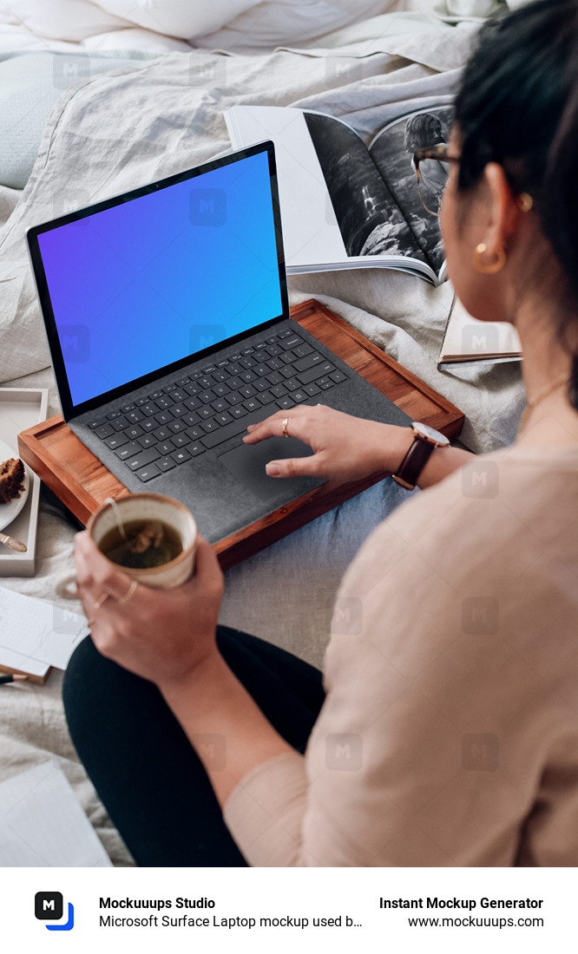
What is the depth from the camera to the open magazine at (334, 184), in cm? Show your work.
Edge pixels: (224, 112), (443, 280)
Real span parallel to the image plane ≈ 41.6 cm
Span in the image = √((443 − 224)² + (280 − 112)²) = 276 px
Focal length ≈ 780 px
Depth = focal length × real span ÷ span in the image = 780 × 41.6 ÷ 276 = 117.6 cm
